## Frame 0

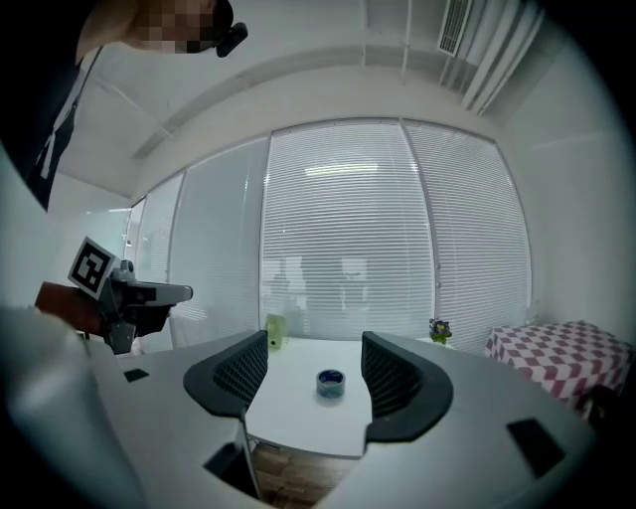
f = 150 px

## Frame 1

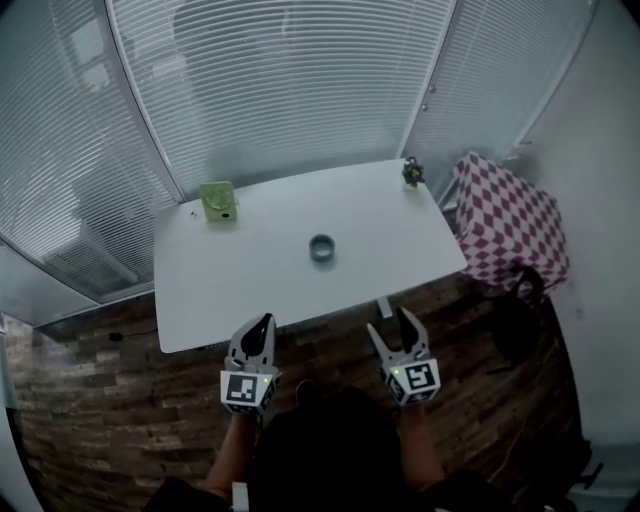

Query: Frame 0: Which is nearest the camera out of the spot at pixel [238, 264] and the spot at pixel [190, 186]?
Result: The spot at pixel [238, 264].
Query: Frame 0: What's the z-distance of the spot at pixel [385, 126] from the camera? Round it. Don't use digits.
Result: Eighty-three centimetres.
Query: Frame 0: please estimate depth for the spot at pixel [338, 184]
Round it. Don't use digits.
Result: Eighty-four centimetres.
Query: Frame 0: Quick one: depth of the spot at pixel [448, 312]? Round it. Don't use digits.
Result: Sixty-five centimetres.
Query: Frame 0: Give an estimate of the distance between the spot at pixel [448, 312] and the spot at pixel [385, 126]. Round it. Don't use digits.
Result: One hundred twenty-seven centimetres.
